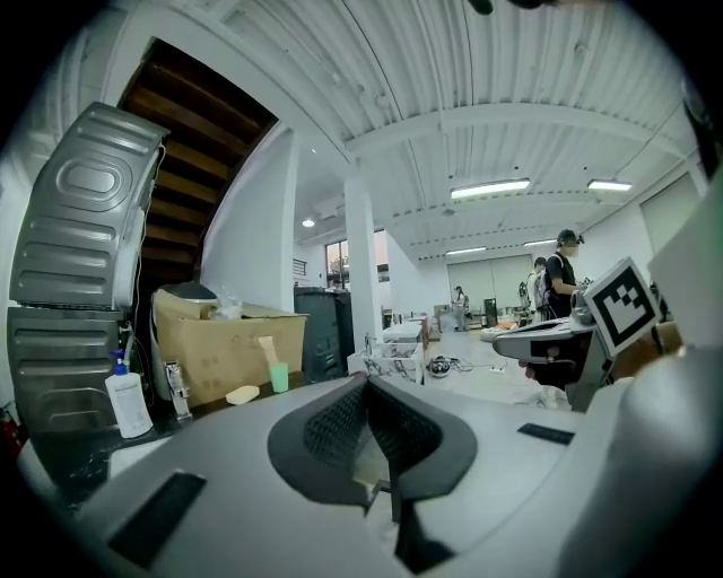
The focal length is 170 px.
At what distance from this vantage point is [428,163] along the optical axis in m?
1.862

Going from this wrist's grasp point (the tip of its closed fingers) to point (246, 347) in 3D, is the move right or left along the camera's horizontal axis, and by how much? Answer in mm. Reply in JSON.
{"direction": "left", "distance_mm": 418}

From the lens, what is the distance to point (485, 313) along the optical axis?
5214 mm

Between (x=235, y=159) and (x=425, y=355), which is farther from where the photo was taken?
(x=425, y=355)

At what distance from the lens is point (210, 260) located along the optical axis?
5.260 ft

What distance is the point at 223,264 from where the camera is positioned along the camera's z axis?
139.6 centimetres

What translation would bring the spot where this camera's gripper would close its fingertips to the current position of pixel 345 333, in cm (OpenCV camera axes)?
(-21.0, 41.1, 172.1)

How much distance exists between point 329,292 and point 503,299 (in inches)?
249.39

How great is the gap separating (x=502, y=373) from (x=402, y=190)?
3136mm

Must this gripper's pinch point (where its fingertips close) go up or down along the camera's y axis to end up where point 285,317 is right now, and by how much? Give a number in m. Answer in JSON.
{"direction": "down", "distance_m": 0.059}

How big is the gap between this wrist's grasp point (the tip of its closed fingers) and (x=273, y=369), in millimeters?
543

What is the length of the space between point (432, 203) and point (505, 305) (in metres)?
4.831

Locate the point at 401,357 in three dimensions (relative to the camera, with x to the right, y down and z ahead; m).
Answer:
(0.319, 0.557, 1.368)

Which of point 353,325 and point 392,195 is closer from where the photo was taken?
point 353,325

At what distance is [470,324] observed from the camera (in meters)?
5.404

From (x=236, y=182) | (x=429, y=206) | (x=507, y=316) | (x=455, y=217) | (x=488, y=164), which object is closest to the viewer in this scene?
(x=236, y=182)

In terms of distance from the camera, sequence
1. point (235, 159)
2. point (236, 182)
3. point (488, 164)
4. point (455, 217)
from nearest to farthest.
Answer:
point (235, 159) < point (236, 182) < point (488, 164) < point (455, 217)

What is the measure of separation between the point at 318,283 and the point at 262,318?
7334mm

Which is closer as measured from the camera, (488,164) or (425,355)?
(488,164)

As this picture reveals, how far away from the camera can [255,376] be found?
540 mm

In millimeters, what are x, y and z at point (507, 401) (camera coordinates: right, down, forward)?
(1495, 1146, 1273)

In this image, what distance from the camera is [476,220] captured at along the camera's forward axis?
3381mm

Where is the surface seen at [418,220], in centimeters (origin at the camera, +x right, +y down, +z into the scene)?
(106.1, -136.9, 308.6)

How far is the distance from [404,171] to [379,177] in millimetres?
374

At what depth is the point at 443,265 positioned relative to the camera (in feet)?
19.132

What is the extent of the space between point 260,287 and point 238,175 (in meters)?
1.564

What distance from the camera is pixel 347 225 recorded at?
71.52 inches
